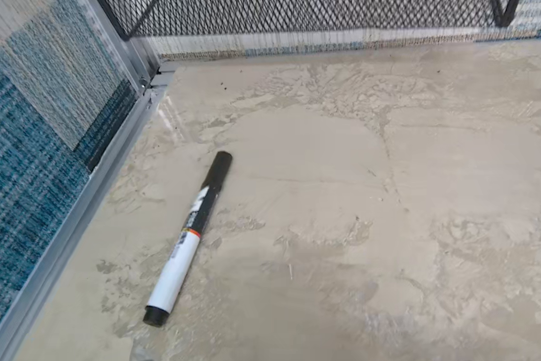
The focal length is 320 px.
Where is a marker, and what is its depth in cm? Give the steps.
Location: (186, 238)
Opposite edges: (151, 325), (225, 151)
Apparent size = √((225 − 151)² + (325 − 151)²) = 189 px
Actual size ≈ 14.5 cm
Depth = focal length × actual size ÷ apparent size = 320 × 14.5 ÷ 189 = 24.6 cm
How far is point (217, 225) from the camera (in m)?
0.26
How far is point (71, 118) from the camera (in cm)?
36.3
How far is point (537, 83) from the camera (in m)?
0.31
